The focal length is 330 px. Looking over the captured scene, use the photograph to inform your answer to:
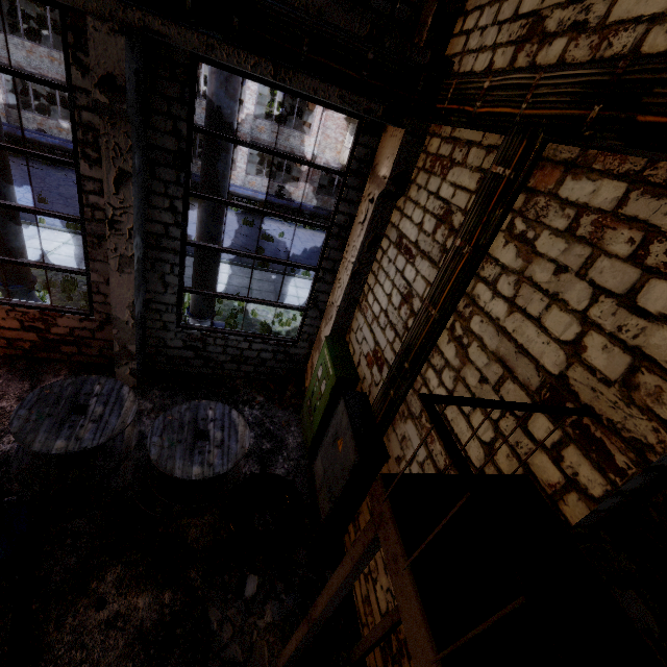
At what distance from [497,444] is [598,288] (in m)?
1.64

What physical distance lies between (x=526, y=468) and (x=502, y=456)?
26 centimetres

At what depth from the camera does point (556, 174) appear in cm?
304

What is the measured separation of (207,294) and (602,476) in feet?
23.3

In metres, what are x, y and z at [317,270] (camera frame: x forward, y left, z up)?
(7.50, 0.36, 1.42)

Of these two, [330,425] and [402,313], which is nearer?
[402,313]

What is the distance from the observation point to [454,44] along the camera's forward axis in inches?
196

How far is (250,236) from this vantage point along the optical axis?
19.1 m

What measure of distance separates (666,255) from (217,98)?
23.2ft

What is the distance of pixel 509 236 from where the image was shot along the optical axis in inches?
136

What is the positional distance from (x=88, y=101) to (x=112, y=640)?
7.65 metres

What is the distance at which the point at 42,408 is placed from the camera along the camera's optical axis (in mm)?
5055

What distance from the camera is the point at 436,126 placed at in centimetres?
516

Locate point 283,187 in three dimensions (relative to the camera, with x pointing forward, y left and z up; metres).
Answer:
(23.61, 3.50, 10.37)

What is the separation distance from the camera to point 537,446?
266 cm

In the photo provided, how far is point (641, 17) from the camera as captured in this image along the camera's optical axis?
2.53 m

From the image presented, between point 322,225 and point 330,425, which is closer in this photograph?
point 330,425

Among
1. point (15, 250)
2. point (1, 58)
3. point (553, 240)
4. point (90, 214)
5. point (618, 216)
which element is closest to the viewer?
point (618, 216)

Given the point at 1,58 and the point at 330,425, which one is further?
the point at 1,58

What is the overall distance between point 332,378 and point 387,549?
13.9ft

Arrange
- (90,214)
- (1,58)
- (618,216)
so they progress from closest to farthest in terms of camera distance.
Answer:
(618,216)
(90,214)
(1,58)

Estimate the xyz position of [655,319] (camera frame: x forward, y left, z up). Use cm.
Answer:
(219, -211, 9)

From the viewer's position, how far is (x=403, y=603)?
1.97 m
